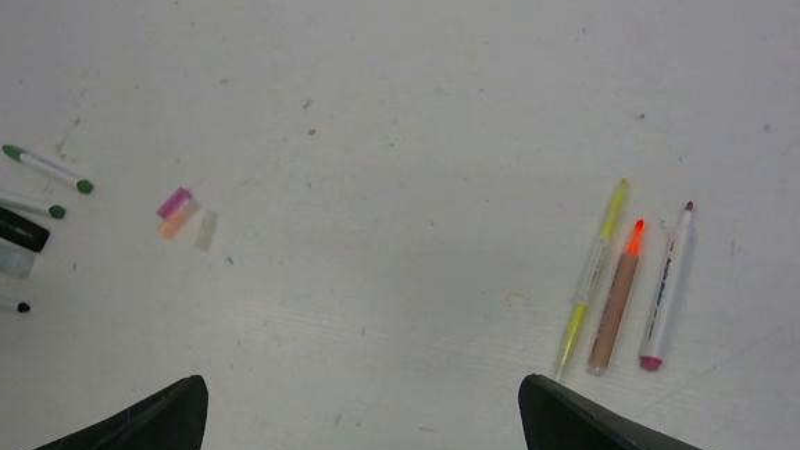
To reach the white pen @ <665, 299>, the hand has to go right.
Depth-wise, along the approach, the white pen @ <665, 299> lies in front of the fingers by 13cm.
